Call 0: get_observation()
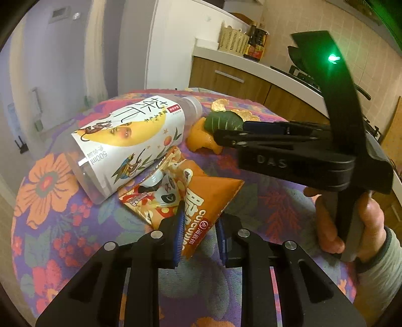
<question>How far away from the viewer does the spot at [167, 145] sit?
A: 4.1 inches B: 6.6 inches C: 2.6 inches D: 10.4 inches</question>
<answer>B</answer>
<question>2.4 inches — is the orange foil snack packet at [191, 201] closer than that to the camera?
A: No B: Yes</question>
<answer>A</answer>
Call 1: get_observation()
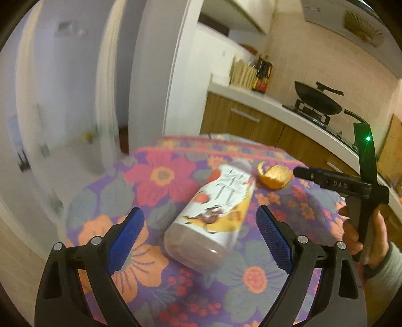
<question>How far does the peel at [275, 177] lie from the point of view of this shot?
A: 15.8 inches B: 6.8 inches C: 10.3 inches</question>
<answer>C</answer>
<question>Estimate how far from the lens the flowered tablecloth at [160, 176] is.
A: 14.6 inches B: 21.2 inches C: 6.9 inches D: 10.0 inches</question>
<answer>D</answer>
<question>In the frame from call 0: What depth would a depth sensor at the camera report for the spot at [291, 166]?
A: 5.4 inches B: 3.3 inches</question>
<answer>B</answer>
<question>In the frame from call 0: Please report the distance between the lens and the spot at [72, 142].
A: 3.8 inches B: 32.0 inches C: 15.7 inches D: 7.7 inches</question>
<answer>A</answer>
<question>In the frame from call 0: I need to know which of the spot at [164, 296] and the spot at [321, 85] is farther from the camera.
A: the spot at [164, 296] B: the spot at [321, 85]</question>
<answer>A</answer>
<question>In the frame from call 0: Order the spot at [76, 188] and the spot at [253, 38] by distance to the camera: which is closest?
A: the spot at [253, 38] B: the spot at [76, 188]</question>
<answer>B</answer>
